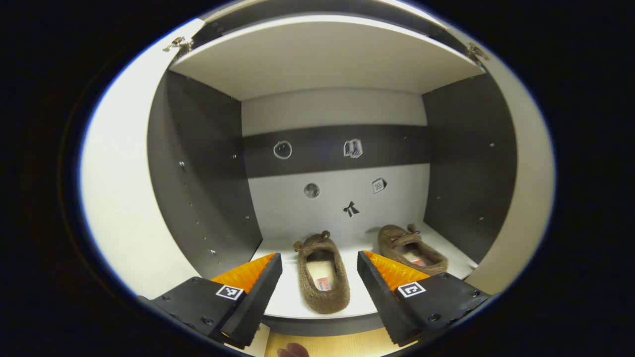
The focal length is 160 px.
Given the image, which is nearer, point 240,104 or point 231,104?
point 231,104

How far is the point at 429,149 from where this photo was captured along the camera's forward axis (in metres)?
0.36

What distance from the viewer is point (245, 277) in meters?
0.09

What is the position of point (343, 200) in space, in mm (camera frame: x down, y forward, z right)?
(58, 391, 65)

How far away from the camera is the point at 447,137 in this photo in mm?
276

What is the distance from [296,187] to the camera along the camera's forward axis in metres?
0.38

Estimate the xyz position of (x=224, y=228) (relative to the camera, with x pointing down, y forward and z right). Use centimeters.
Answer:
(10.1, 24.5, -17.3)

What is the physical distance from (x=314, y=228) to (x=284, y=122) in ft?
1.03

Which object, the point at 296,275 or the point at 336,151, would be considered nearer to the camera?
the point at 296,275

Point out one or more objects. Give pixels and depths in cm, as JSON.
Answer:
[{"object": "white cabinet shelf", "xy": [287, 292], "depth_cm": 21.5}]

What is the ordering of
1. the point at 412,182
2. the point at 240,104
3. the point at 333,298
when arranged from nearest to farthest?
the point at 333,298, the point at 240,104, the point at 412,182

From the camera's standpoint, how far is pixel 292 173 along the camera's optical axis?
37.4 cm

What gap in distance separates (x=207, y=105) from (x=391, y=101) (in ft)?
1.38

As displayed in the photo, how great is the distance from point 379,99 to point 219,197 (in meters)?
0.44

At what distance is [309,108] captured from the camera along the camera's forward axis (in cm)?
34.2

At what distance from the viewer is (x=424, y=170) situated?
0.38m

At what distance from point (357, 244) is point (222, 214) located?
32.4 centimetres

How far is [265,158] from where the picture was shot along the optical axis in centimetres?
36.4
